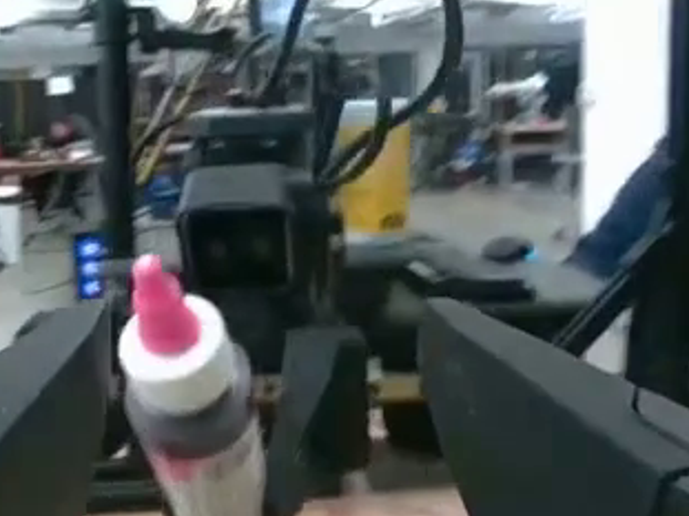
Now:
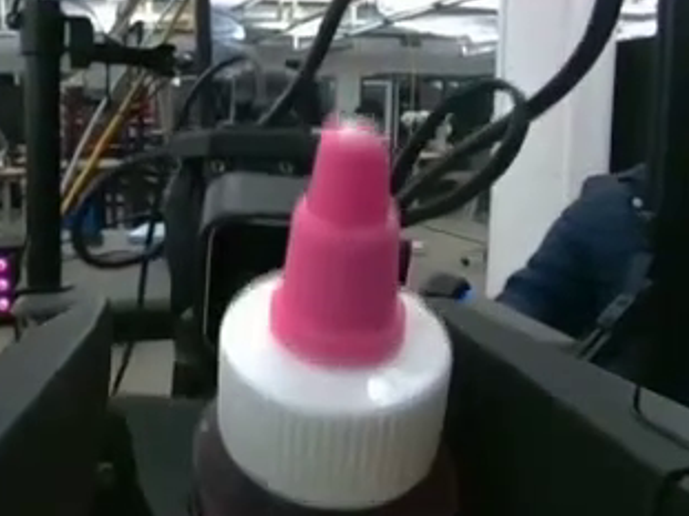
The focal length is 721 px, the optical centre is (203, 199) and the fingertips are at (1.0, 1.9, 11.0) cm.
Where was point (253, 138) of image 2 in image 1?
[243, 120]
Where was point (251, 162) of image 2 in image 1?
[243, 140]
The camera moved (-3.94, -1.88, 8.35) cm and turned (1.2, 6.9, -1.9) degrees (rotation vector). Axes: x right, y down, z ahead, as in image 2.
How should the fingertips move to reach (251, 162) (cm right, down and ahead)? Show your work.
Match in image 1: (243, 140)
Lens distortion: small
With the camera's turn undone = (243, 140) rotated by (-1.2, -6.9, 1.9) degrees = (158, 155)
Shift in x = 158 − 251 = -93 px
Pixels from centre = 158 − 203 = -45 px
Depth = (focal length × move right − pixels from centre × move ahead) ÷ shift = (721 × (-3.94) − (-45) × 8.35) ÷ (-93) = (-2840.74 − (-375.75)) ÷ (-93) = -2464.99 ÷ (-93) = 26.5 cm
Right of the camera = (x − centre x) × depth ÷ focal length = (251 − 203) × 26.5 ÷ 721 = 1.8 cm
Down from the camera = (y − centre y) × depth ÷ focal length = (162 − 199) × 26.5 ÷ 721 = -1.4 cm
From the fingertips = (right, down, depth) − fingertips = (1.8, -1.4, 26.5) − (1.0, 1.9, 11.0) = (0.8, -3.3, 15.5) cm
Between the fingers? no
